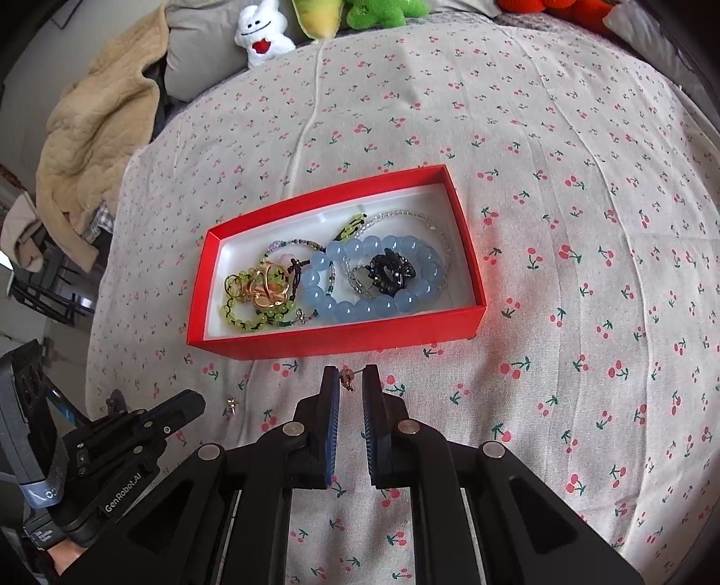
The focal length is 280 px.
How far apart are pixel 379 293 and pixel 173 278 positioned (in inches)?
9.81

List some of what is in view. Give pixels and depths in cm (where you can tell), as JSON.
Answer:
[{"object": "small gold earring", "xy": [348, 378]}, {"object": "red box", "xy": [338, 335], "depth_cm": 14.4}, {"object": "bed", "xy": [540, 225], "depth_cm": 16.3}]

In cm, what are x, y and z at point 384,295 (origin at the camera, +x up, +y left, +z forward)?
(0.4, -1.7, 14.5)

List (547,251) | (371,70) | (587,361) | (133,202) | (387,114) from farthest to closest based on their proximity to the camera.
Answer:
(133,202) > (371,70) > (387,114) > (547,251) > (587,361)

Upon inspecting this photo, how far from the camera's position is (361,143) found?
23.7 cm

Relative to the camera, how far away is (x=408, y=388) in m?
0.164

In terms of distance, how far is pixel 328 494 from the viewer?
0.481ft

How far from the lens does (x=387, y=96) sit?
0.255 m

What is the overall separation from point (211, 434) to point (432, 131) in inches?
13.05

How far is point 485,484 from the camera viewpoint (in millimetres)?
54

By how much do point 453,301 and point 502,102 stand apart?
0.846 ft

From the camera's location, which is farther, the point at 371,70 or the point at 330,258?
the point at 371,70

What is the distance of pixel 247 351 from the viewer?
0.583 ft

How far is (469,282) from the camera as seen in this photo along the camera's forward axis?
13.2 cm

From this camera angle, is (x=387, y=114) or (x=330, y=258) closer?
(x=330, y=258)

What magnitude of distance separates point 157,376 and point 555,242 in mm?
384

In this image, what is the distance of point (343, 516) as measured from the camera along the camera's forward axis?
13.5 centimetres

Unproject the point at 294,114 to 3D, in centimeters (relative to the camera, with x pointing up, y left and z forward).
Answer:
(25.7, 7.8, 30.7)
